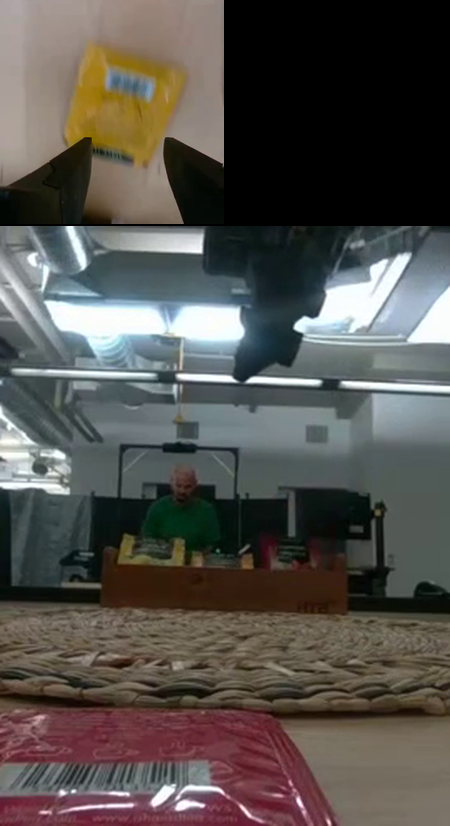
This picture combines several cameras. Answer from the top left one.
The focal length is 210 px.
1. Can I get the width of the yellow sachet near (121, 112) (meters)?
0.07 meters, roughly.
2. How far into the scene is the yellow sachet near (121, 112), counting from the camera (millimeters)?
Approximately 143 millimeters.
